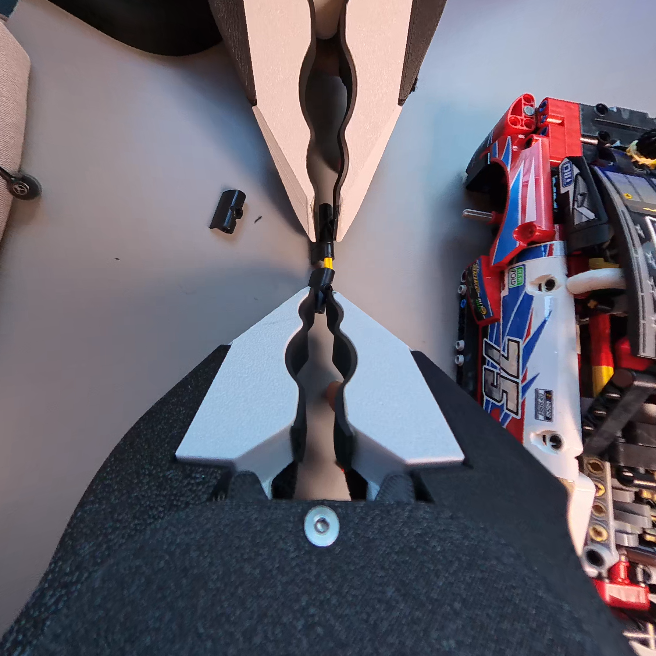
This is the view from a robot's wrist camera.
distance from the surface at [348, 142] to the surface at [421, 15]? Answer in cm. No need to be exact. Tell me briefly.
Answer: Around 5 cm.
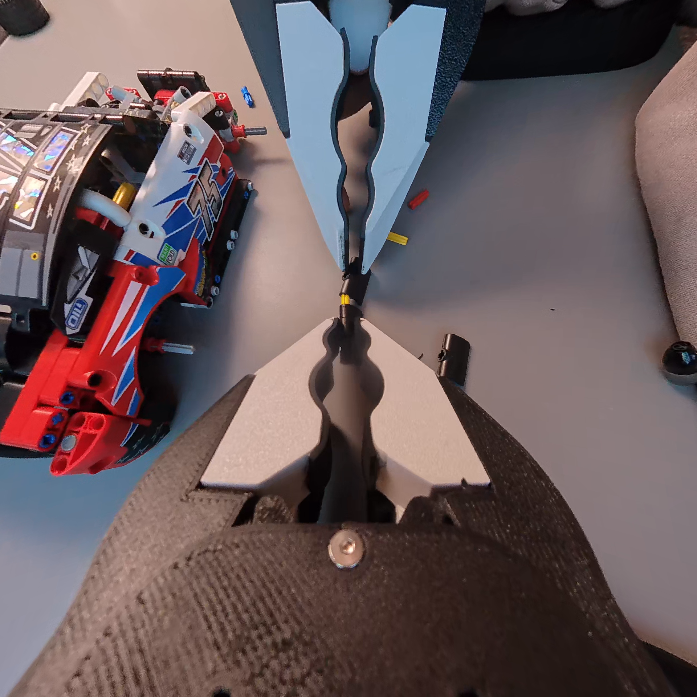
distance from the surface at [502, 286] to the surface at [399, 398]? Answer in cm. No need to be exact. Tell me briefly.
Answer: Around 12 cm.
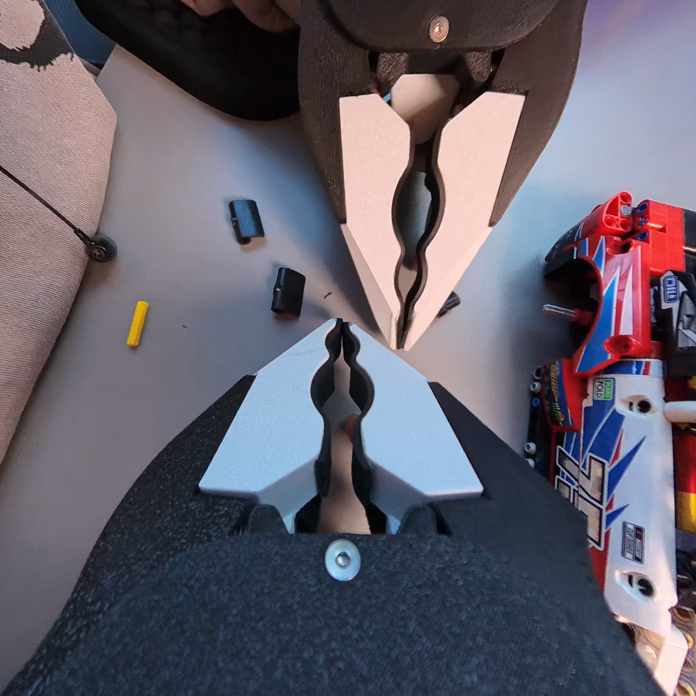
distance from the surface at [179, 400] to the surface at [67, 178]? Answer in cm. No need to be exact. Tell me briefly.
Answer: Around 13 cm.
